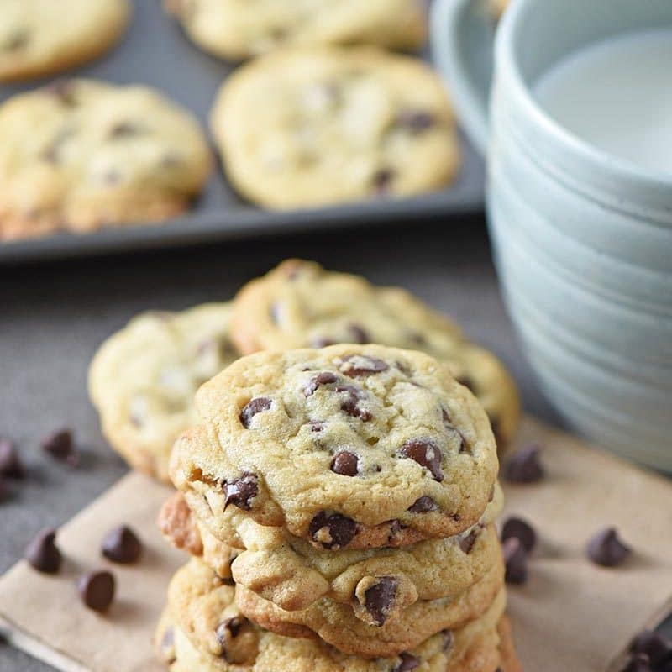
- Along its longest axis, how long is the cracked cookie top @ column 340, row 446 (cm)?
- 7.0 cm
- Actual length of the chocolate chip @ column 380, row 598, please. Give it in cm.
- 1.0 cm
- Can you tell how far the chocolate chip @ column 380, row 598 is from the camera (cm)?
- 37.1 cm
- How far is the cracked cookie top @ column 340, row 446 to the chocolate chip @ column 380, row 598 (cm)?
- 3.5 cm
